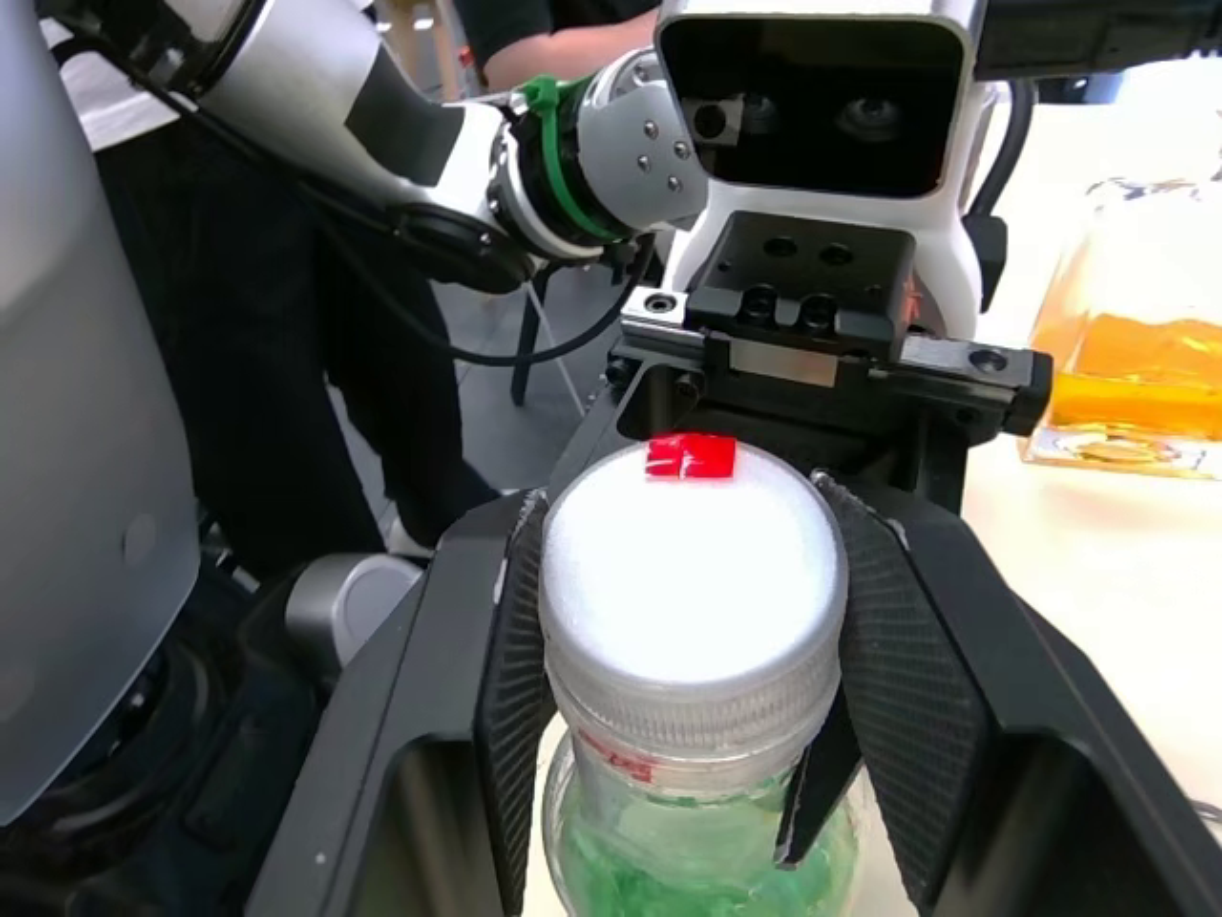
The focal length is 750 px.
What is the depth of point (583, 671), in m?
0.078
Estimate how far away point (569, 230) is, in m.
0.288
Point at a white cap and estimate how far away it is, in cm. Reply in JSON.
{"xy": [694, 597], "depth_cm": 7.9}
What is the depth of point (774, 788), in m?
0.094
